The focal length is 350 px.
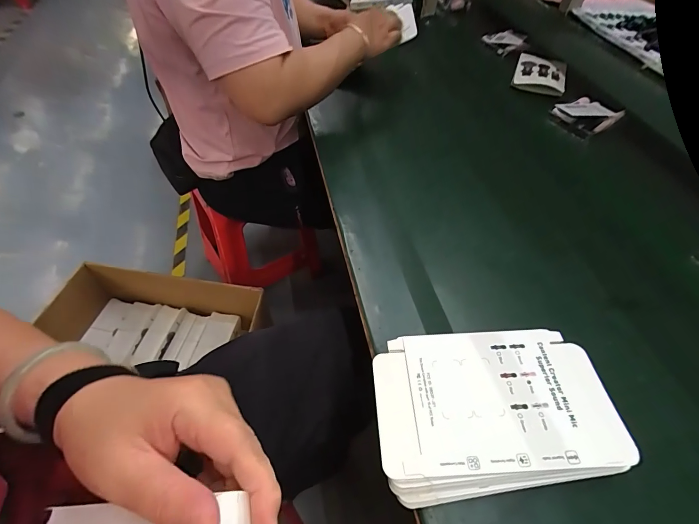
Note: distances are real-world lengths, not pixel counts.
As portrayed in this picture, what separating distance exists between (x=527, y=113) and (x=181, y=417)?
0.768 m

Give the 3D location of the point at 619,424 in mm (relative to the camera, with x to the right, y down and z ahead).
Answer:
(218, 132, 282)

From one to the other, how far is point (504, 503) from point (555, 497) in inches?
1.82

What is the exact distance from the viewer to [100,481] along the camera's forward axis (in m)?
0.174

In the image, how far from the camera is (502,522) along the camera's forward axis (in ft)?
0.949

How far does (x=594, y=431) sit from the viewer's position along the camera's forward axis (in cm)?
27.8

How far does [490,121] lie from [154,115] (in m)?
2.311

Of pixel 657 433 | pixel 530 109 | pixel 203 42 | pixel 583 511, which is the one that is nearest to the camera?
pixel 583 511

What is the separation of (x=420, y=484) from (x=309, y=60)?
0.590 metres

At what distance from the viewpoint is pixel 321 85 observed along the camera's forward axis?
0.597m

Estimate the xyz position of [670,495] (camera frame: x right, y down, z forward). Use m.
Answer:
(0.279, 0.204, 0.305)

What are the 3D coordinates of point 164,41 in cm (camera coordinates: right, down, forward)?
(-29.4, -35.1, 55.6)

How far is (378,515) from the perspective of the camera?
730 mm

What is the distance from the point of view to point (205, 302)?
1068 mm

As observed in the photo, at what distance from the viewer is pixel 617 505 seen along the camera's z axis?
0.986ft

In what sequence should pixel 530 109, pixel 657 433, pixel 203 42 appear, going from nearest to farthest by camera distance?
pixel 657 433 < pixel 203 42 < pixel 530 109

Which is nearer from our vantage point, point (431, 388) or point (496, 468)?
point (496, 468)

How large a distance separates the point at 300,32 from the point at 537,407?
846 millimetres

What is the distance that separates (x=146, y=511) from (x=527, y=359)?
11.80 inches

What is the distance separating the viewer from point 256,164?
0.773 meters

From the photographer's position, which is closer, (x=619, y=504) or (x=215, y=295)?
(x=619, y=504)

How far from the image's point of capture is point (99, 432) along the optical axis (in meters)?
0.186

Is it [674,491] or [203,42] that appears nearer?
[674,491]
